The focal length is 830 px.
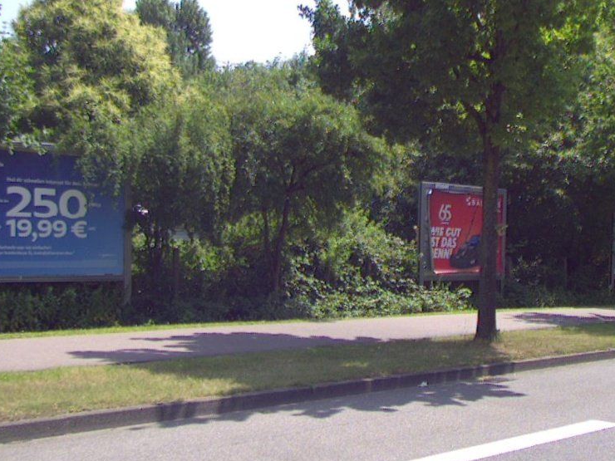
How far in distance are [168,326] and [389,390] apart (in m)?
6.46

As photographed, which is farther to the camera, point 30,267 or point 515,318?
point 515,318

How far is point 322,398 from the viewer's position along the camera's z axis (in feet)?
30.4

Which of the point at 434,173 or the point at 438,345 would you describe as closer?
the point at 438,345

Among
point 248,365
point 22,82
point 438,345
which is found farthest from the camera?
point 22,82

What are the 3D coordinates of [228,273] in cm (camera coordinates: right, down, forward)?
(-205, 108, 2126)

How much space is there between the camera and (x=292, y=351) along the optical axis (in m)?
12.3

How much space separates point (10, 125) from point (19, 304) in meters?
3.58

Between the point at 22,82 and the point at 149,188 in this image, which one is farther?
the point at 149,188

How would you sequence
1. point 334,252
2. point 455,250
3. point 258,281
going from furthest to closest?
point 455,250 > point 334,252 > point 258,281

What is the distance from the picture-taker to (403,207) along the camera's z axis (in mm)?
28597

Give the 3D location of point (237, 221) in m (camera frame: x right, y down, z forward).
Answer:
(-1.67, -0.19, 19.56)

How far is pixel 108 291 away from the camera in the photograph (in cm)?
1781

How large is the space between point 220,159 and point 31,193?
13.5 ft

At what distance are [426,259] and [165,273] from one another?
7616 millimetres

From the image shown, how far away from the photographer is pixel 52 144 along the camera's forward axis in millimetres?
17308

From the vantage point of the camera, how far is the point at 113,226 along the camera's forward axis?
18.3m

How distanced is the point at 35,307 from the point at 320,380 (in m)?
9.55

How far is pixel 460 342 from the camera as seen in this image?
14030mm

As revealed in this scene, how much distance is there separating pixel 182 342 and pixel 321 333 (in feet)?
9.78

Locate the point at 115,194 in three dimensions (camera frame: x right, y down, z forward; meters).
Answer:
(-4.17, -0.74, 17.79)

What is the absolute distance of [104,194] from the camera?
1810 centimetres

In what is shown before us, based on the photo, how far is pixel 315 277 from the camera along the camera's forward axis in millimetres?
22078
